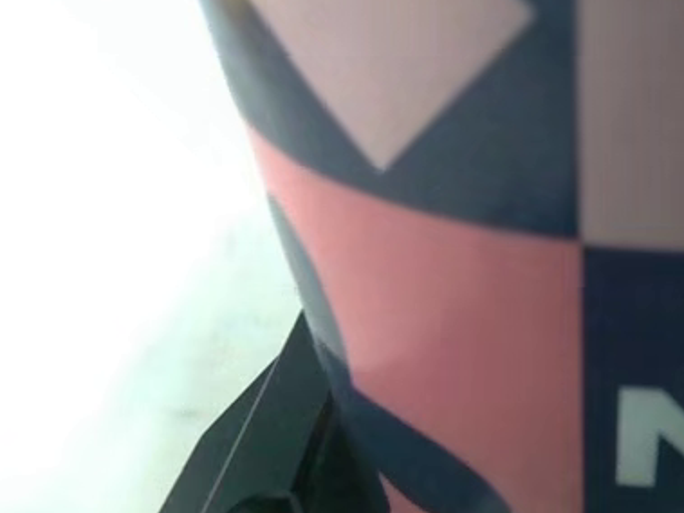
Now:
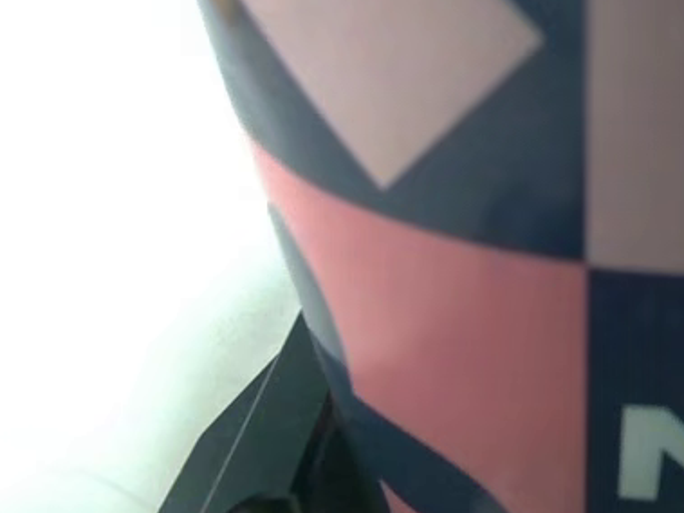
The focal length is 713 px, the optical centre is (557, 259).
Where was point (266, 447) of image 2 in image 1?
on the gripper
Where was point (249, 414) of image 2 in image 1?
on the gripper
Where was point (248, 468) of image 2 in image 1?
on the gripper
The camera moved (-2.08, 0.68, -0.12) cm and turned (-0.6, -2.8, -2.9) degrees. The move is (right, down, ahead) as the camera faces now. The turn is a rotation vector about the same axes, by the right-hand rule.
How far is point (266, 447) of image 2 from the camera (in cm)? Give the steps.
Match in image 1: it moves with the camera, so can't triangulate
Estimated depth ≈ 6.1 cm
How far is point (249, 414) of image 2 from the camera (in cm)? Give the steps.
Match in image 1: it moves with the camera, so can't triangulate
Estimated depth ≈ 6.4 cm
